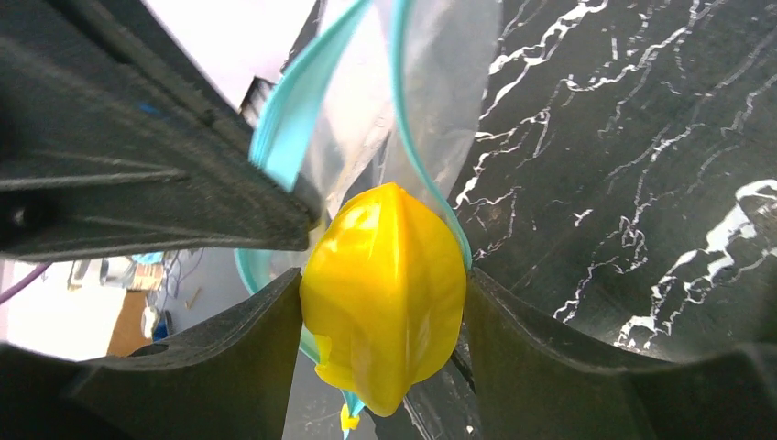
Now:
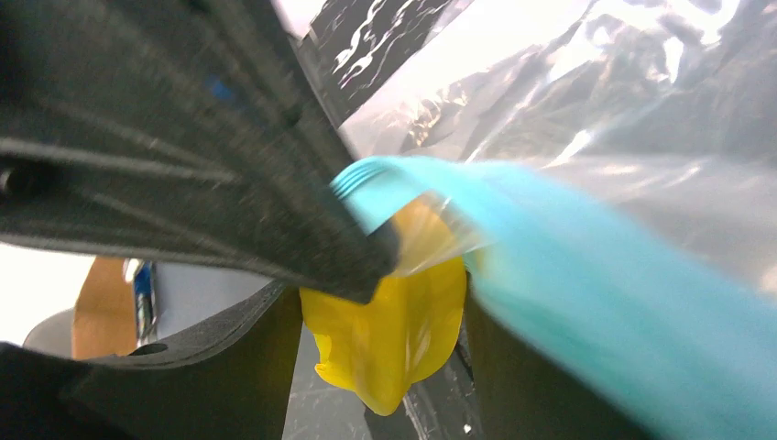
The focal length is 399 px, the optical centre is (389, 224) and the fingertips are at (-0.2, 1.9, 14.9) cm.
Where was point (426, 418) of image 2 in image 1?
[431, 425]
